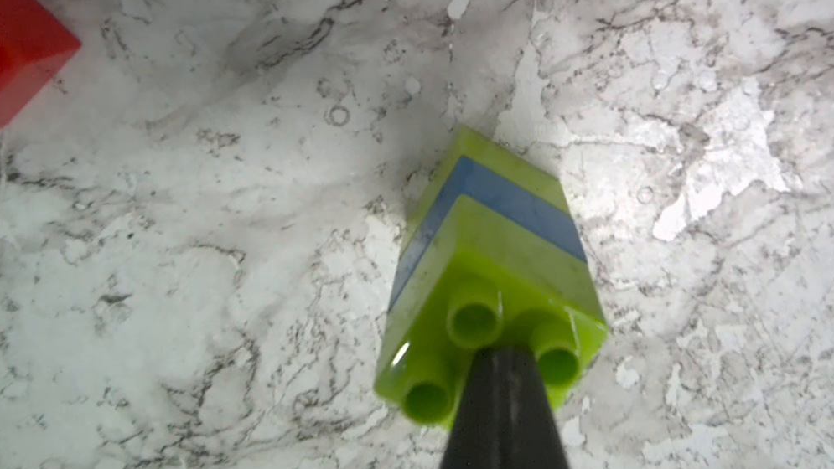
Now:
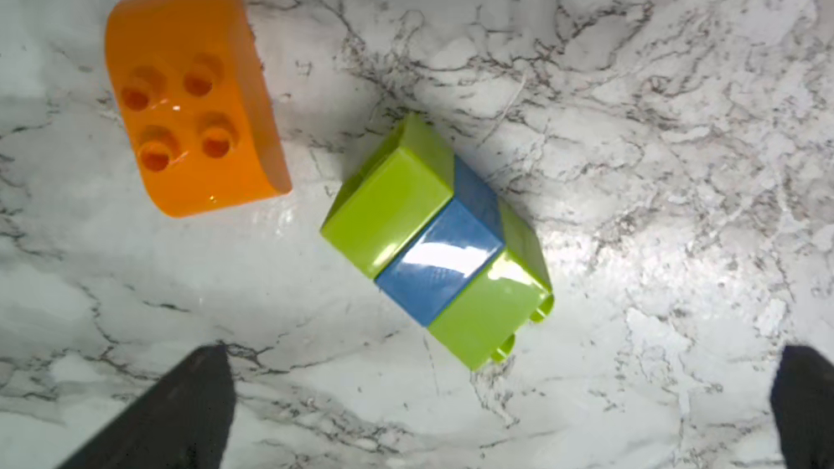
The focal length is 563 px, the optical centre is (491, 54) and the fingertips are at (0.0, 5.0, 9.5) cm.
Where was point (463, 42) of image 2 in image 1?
[107, 461]
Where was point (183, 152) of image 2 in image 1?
out of view
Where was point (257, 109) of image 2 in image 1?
out of view
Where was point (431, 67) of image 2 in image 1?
out of view
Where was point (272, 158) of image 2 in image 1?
out of view
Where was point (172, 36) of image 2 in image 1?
out of view
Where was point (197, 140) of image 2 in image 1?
out of view
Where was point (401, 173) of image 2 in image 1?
out of view
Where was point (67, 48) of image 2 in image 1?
out of view
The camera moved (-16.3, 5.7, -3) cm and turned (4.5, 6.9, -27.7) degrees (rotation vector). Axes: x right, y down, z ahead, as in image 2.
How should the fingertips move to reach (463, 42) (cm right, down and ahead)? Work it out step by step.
Match in image 1: (107, 461)
Lens distortion: small
Without the rotation = (107, 461) rotated by (-4.5, -6.9, 27.7) degrees = (-215, 297)
Shift in x = -215 - 463 = -678 px
Pixels from centre = -215 - 491 = -706 px
Depth = (focal length * move right - pixels from centre * move ahead) / shift = (563 * (-16.3) - (-706) * (-3)) / (-678) = (-9176.9 - 2118) / (-678) = -11294.9 / (-678) = 16.7 cm
Right of the camera = (x - centre x) * depth / focal length = (463 - 491) * 16.7 / 563 = -0.8 cm
Down from the camera = (y - centre y) * depth / focal length = (42 - 54) * 16.7 / 563 = -0.4 cm
From the fingertips = (right, down, depth) - fingertips = (-0.8, -0.4, 16.7) - (0.0, 5.0, 9.5) = (-0.8, -5.4, 7.2) cm
Between the fingers? no
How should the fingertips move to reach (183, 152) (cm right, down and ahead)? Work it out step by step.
Match in image 1: out of view, so can't triangulate
Depth by eye ~ 15.0 cm
Right of the camera = (x - centre x) * depth / focal length = (183 - 491) * 15.0 / 563 = -8.2 cm
Down from the camera = (y - centre y) * depth / focal length = (152 - 54) * 15.0 / 563 = 2.6 cm
From the fingertips = (right, down, depth) - fingertips = (-8.2, 2.6, 15.0) - (0.0, 5.0, 9.5) = (-8.2, -2.4, 5.5) cm
Between the fingers? no
